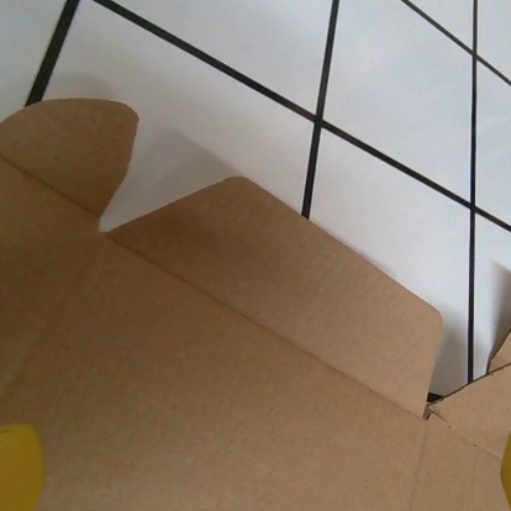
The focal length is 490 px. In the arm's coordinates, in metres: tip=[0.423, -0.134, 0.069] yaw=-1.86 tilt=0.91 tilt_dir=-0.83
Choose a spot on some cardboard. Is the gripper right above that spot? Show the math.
Cardboard: pixel (216, 372)
Spot straight below the gripper: (159, 438)
Offset right in the picture ≈ 0.017 m
Offset up in the picture ≈ 0.020 m
Picture right, in the arm's axes = (cos(yaw), sin(yaw)) = (cos(-1.86), sin(-1.86)) = (-0.285, -0.958)
Picture up, in the arm's axes = (-sin(yaw), cos(yaw)) = (0.958, -0.285)
Move = offset right × picture right + offset up × picture up = 0.017 × (-0.285, -0.958) + 0.020 × (0.958, -0.285) = (0.014, -0.022) m
New position = tip + move = (0.423, -0.134) + (0.014, -0.022) = (0.437, -0.156) m
Distance to move = √(0.014² + (-0.022)²) = 0.026 m
Lined up (within 0.02 m)? 0.026 ≥ 0.02, so no
